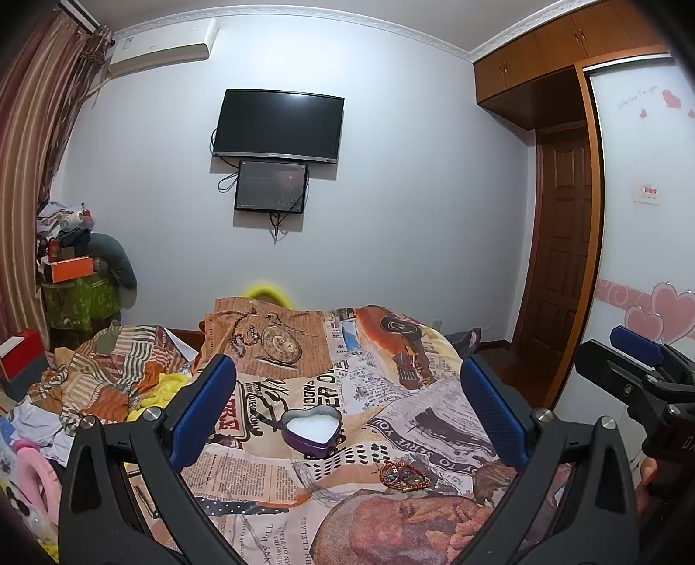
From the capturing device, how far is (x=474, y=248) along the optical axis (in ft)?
6.129

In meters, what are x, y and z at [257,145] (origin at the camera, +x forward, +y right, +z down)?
(1.311, -0.507, -0.767)

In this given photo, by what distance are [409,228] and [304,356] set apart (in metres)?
1.226

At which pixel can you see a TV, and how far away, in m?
(278,126), 1.310 m

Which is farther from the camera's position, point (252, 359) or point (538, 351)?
point (538, 351)

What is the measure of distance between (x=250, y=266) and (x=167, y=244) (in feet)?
1.852

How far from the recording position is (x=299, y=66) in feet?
4.231

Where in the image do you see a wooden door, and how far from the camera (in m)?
(561,261), 1.566 m

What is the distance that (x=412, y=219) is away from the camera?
1698 millimetres

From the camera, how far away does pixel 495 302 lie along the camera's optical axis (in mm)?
2047

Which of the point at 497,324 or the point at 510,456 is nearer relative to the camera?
the point at 510,456

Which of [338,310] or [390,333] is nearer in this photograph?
[390,333]

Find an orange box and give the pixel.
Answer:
[72,270]

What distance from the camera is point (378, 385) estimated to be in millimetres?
539

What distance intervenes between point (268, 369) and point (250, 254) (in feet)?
3.297

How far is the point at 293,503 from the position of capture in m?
0.249

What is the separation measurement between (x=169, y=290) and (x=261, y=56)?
162.9 cm

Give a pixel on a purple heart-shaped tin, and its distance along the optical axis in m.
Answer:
[309,430], 0.386 m

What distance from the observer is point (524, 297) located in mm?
1961

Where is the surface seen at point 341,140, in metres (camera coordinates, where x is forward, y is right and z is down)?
(1.479, -0.035, -0.865)

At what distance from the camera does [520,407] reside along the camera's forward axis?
70mm

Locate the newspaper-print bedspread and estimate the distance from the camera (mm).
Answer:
(330, 384), 544 mm
